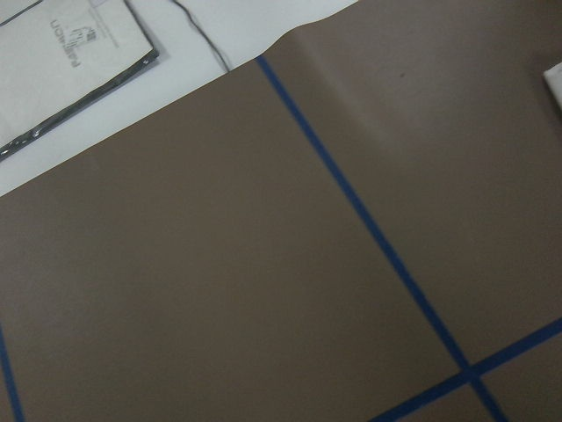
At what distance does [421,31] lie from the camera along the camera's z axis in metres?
0.454

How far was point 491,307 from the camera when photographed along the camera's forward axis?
1.168 feet

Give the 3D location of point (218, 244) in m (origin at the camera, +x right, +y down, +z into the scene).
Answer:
(-0.065, 0.032, 0.419)

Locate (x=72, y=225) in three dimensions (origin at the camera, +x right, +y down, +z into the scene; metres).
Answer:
(-0.234, 0.014, 0.458)

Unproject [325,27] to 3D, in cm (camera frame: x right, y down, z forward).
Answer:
(5.1, -21.7, 47.7)

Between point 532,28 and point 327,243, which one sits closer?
point 327,243

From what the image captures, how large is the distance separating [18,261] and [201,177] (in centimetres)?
22.8

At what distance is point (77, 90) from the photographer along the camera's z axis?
2.141 ft

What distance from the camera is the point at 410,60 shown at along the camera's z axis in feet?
1.459

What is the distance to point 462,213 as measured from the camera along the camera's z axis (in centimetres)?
38.5

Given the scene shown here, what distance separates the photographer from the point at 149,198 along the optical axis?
17.74 inches

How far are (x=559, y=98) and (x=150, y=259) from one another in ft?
1.454

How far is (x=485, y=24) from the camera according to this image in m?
0.442

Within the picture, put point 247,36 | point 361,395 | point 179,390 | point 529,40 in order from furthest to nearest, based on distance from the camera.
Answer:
point 247,36
point 529,40
point 179,390
point 361,395

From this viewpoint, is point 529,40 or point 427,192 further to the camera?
point 529,40

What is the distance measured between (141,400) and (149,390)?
1.1 centimetres

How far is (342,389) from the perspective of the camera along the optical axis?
35.7 cm

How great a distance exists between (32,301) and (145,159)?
7.66 inches

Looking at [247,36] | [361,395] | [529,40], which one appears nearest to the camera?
[361,395]

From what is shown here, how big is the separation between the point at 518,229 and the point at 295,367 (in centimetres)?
23.9

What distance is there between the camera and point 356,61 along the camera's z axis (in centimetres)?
45.6

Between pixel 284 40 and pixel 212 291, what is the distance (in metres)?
0.298

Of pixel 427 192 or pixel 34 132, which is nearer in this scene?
pixel 427 192
